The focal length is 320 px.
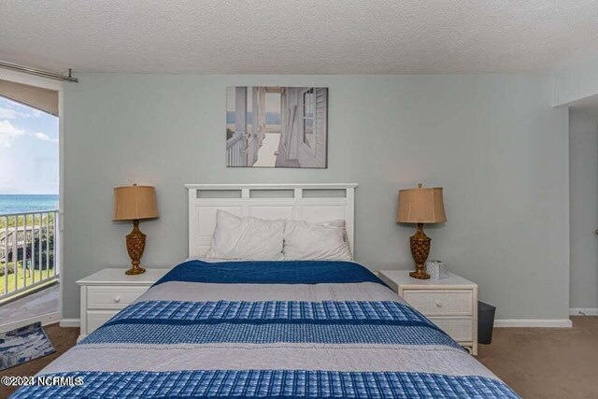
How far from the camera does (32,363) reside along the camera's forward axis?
229 centimetres

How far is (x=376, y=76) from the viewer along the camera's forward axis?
119 inches

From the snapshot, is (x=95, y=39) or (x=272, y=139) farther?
(x=272, y=139)

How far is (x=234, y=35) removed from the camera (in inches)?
90.7

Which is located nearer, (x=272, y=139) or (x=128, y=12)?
(x=128, y=12)

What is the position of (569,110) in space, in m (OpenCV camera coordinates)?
(2.63, -0.86, 3.15)

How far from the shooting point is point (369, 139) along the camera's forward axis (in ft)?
9.93

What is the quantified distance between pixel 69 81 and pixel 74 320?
2.18 metres

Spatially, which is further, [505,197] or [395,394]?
[505,197]

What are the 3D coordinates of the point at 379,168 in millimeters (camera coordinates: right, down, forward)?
(756, -288, 3033)

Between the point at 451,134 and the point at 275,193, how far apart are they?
5.72ft

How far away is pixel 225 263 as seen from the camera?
7.88 feet

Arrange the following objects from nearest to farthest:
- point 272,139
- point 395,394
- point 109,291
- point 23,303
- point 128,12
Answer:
point 395,394
point 128,12
point 109,291
point 272,139
point 23,303

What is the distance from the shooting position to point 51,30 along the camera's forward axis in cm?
223

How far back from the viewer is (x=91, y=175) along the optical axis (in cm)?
299

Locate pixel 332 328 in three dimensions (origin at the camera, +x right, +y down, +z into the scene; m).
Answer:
(0.13, 0.52, 1.32)

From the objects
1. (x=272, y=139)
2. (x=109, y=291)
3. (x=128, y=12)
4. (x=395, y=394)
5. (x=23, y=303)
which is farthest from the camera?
(x=23, y=303)

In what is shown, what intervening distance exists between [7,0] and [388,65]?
2656 mm

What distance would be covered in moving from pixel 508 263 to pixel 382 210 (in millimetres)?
1285

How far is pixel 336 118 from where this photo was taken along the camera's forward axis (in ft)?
9.91

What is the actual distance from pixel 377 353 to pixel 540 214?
2.80m

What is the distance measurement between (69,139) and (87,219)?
2.44ft

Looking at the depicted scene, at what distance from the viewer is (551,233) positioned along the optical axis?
3.03 meters
